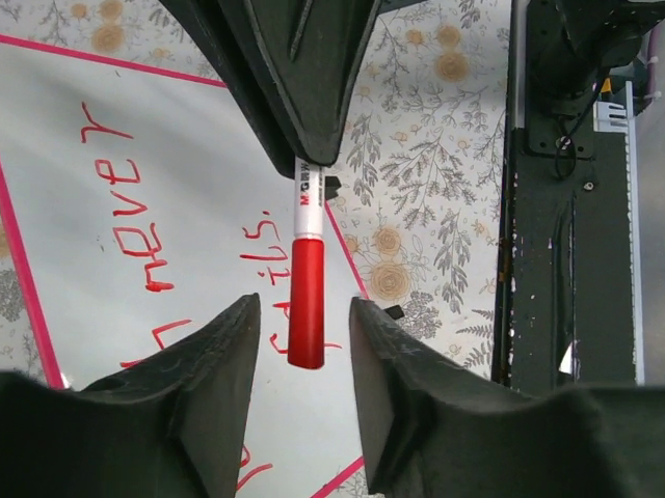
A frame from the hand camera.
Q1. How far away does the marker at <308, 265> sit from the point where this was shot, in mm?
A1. 144

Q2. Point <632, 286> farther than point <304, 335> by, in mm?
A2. 328

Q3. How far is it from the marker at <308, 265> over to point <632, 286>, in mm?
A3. 450

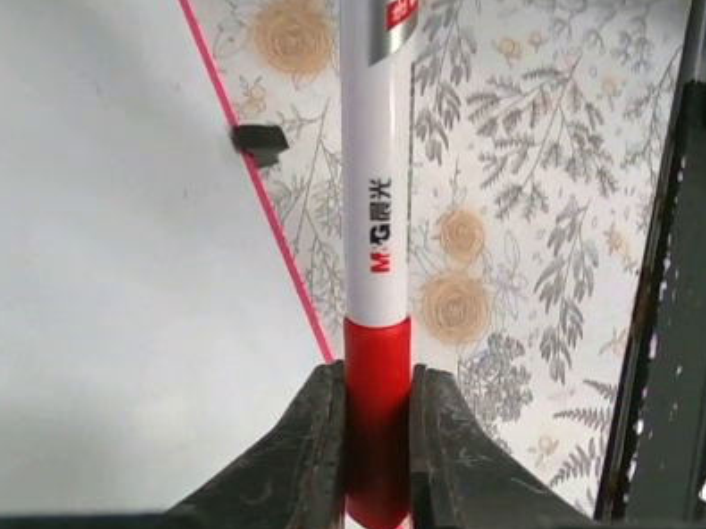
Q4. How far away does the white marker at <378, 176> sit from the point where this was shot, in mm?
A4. 111

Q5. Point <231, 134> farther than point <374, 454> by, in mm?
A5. 251

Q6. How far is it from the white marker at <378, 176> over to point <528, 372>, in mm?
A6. 337

